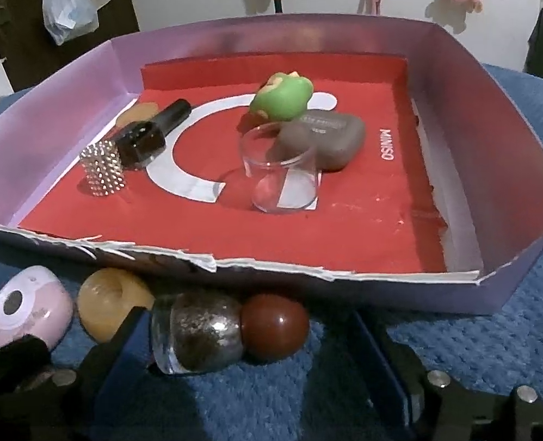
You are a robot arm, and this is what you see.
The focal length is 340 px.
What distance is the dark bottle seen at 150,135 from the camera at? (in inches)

9 inches

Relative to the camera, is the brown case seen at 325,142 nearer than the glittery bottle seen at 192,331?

No

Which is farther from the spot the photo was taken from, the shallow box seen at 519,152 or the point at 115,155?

The point at 115,155

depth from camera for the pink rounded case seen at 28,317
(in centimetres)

11 centimetres

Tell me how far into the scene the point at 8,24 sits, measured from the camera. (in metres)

0.62 metres

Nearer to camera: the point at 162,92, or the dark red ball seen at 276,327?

The dark red ball seen at 276,327

